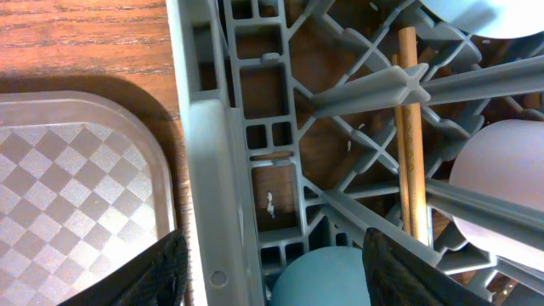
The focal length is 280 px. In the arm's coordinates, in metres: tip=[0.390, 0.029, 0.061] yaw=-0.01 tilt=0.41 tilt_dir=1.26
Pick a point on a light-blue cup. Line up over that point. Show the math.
Light-blue cup: at (321, 280)
Where the gripper would land: (255, 207)
Error right in the picture ≈ 0.028 m
Error up in the picture ≈ -0.027 m
Picture right, in the arm's axes = (cos(yaw), sin(yaw)) = (cos(-0.01), sin(-0.01)) = (1.000, -0.010)
Picture up, in the arm's axes = (-sin(yaw), cos(yaw)) = (0.010, 1.000)
Move = error right · picture right + error up · picture up = 0.028 · (1.000, -0.010) + (-0.027) · (0.010, 1.000) = (0.028, -0.027) m
New position = tip + move = (0.390, 0.029) + (0.028, -0.027) = (0.418, 0.002) m
Distance to move = √(0.028² + (-0.027)²) = 0.039 m
Lined up before moving (within 0.02 m)? 0.039 ≥ 0.02, so no
